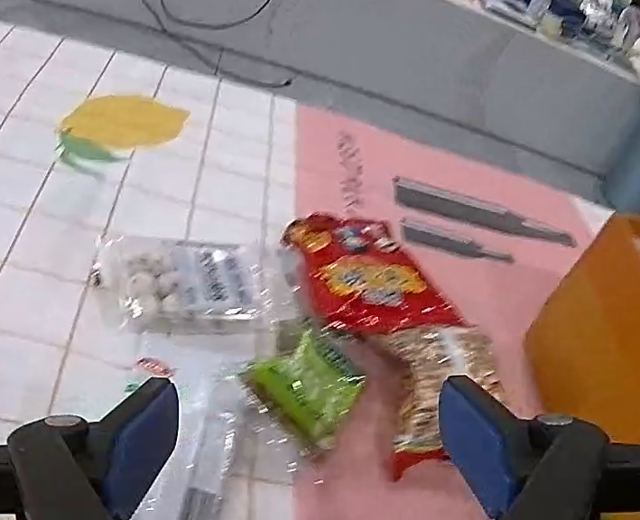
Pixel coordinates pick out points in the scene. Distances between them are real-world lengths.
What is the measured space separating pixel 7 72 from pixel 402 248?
333 millimetres

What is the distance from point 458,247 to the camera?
1.673 ft

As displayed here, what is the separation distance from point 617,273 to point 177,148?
1.026 feet

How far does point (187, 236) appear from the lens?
0.414 metres

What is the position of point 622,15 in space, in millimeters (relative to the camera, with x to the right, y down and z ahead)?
(852, -676, 1670)

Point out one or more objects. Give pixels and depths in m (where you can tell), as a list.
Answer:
- biscuit sleeve (437, 386)
- orange box (604, 341): 0.364 m
- clear flat wrapper (198, 486)
- green packet (306, 382): 0.316 m
- pink mat (360, 495): 0.316 m
- red bag (369, 283): 0.389 m

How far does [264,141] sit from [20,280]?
9.67 inches

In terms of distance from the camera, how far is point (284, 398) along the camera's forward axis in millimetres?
312

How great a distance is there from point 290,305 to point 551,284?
0.789ft

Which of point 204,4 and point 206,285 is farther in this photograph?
point 204,4

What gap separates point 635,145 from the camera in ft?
5.373

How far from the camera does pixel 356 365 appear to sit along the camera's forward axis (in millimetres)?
345

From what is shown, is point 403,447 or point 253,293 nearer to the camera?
point 403,447

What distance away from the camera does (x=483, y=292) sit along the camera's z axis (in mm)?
479

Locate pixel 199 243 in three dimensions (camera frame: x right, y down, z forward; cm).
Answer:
(-7.0, -0.9, 38.5)

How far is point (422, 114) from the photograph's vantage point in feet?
5.532

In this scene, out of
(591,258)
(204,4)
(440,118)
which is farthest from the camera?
(440,118)

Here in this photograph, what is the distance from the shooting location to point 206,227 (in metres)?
0.429
